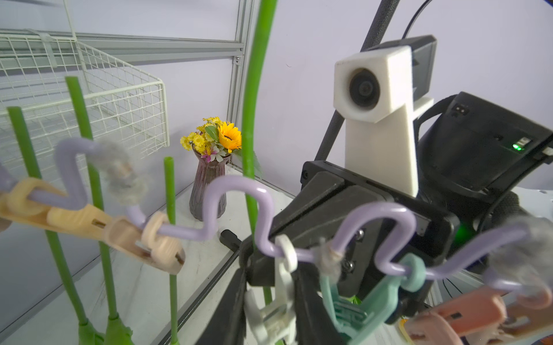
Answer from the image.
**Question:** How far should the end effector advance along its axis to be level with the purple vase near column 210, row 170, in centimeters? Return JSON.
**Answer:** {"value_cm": 36.4}

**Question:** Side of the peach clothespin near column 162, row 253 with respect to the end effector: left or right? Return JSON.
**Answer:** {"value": "left"}

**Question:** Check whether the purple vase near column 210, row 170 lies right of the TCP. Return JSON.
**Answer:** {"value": false}

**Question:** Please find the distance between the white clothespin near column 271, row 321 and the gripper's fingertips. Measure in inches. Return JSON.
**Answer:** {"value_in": 0.7}

